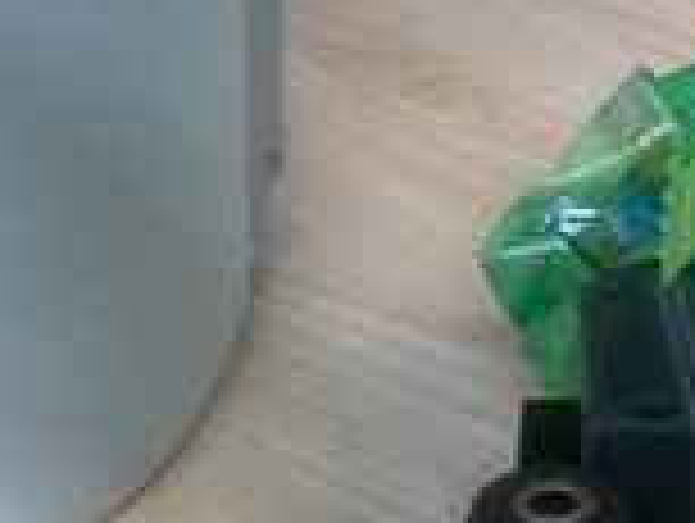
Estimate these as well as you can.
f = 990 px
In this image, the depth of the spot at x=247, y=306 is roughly 21.4 cm.
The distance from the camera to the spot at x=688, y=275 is 12.0 cm.
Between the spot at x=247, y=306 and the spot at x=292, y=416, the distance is 2.7 cm.
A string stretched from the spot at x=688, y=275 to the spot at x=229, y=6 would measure 6.9 cm.
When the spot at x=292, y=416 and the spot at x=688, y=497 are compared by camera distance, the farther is the spot at x=292, y=416.
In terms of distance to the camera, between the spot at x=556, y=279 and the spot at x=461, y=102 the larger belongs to the spot at x=461, y=102.
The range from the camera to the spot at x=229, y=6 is 13.5 cm.
